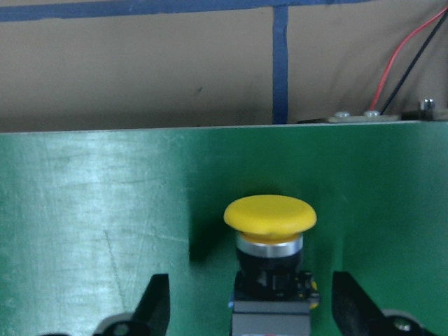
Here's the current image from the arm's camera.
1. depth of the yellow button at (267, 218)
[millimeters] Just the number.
140
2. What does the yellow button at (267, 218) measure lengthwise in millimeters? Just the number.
41
